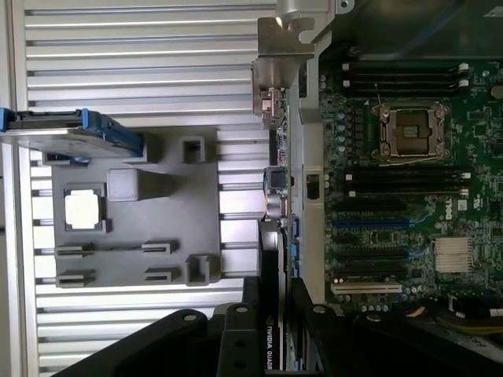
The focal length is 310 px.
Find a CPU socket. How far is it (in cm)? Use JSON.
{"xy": [411, 126], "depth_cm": 39.2}
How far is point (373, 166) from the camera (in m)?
0.392
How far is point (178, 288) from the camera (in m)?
0.416
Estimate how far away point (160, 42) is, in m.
0.410
